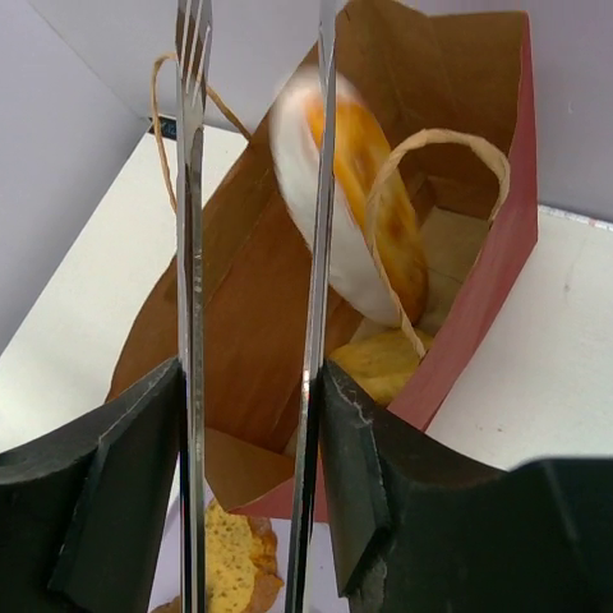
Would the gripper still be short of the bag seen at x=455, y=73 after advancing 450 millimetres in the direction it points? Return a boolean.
false

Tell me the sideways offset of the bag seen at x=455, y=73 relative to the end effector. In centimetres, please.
right: 12.8 centimetres

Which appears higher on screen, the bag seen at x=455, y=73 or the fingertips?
the bag seen at x=455, y=73

